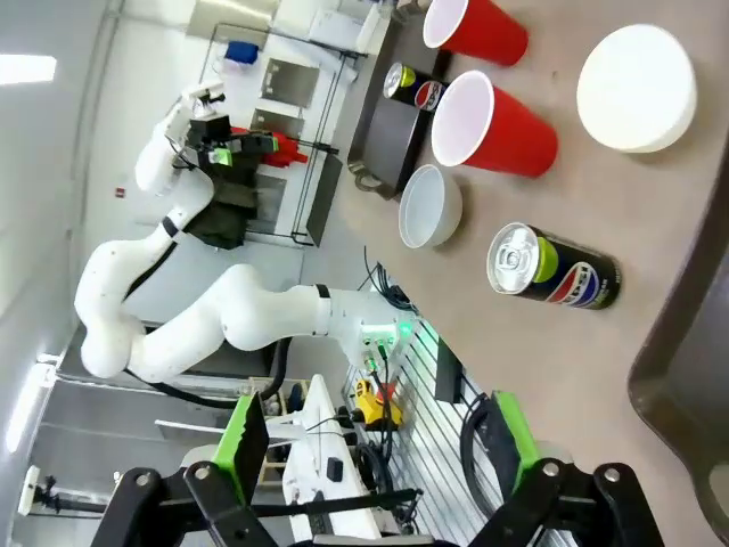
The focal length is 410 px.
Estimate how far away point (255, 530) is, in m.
0.074
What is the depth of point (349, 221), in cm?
90.5
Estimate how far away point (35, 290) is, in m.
2.783
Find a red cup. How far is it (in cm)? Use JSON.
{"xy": [469, 27], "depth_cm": 38.6}
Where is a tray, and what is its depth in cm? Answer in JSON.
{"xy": [391, 130], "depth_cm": 76.0}
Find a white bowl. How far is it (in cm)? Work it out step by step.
Position in the image: (422, 205)
Edges: (430, 165), (430, 246)
Apparent span = 246 - 165 = 81 px
Real span: about 11.0 cm
Depth = focal length * real span / apparent span = 410 * 11.0 / 81 = 55.7 cm
